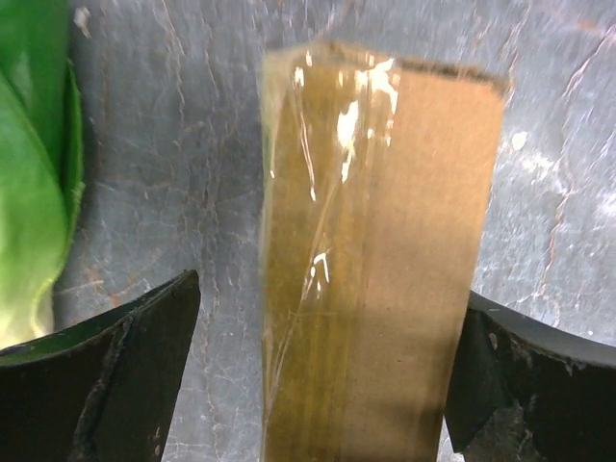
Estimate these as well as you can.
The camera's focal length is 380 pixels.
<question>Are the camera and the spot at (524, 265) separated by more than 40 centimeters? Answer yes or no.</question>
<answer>no</answer>
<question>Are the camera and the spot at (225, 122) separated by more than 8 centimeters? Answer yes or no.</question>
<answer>yes</answer>
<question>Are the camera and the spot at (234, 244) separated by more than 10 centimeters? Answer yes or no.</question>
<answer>yes</answer>
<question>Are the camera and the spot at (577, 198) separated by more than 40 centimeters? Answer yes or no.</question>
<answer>no</answer>
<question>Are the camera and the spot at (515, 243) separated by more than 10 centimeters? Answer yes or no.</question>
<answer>yes</answer>
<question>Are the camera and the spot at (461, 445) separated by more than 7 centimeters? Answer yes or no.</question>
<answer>yes</answer>
